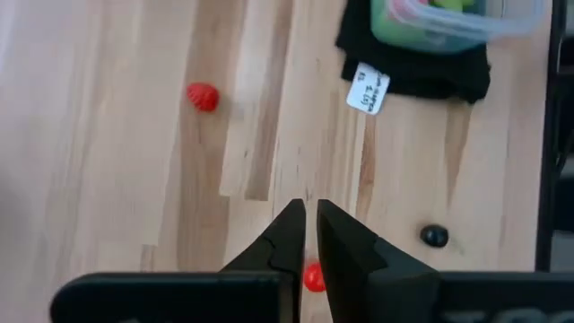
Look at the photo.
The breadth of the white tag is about 0.037 meters.
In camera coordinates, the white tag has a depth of 0.291 meters.
